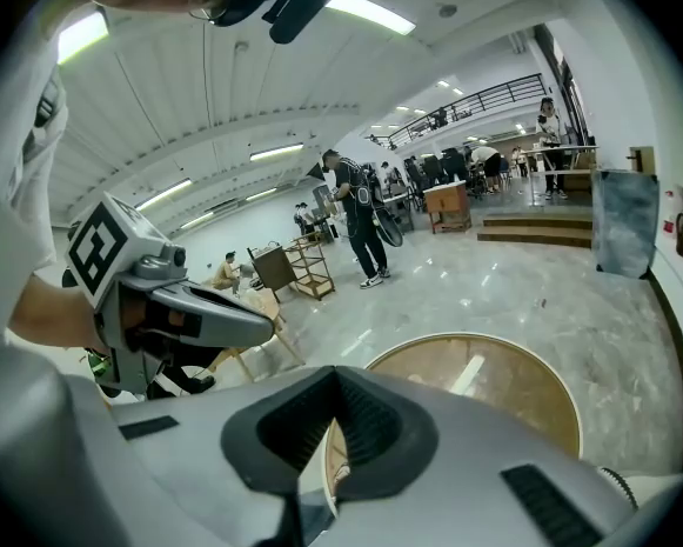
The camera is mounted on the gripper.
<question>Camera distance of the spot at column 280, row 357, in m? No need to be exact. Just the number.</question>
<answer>1.4</answer>
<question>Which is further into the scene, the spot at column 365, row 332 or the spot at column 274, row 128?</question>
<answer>spot at column 274, row 128</answer>
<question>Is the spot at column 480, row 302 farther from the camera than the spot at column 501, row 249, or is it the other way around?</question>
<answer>spot at column 501, row 249</answer>
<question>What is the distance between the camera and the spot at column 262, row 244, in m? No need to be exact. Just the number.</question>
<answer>4.7</answer>
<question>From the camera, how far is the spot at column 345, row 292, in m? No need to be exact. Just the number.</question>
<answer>2.1</answer>
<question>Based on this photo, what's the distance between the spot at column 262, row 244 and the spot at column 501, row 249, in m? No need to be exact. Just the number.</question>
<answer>5.0</answer>
